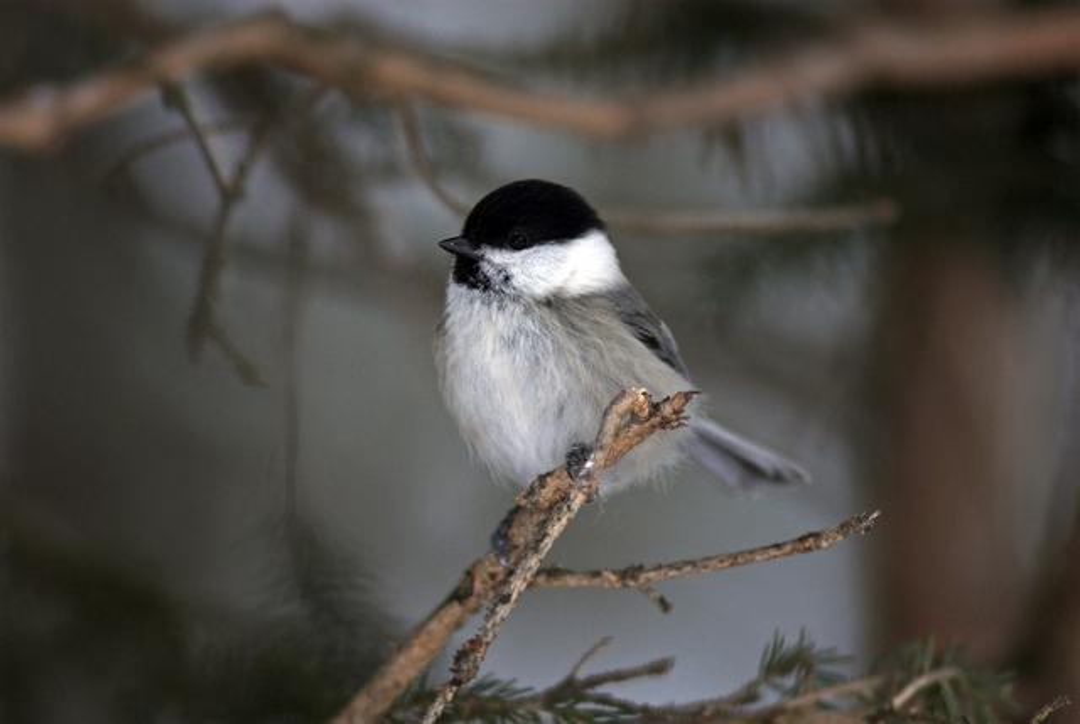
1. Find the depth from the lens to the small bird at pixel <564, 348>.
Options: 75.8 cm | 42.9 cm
42.9 cm
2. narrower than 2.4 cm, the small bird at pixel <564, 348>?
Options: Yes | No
No
